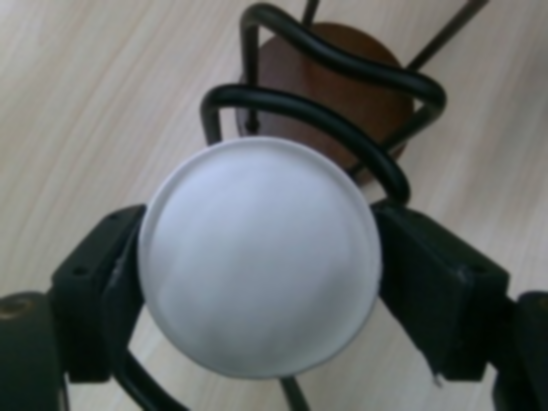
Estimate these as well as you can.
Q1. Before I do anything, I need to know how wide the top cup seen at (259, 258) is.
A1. 54 mm

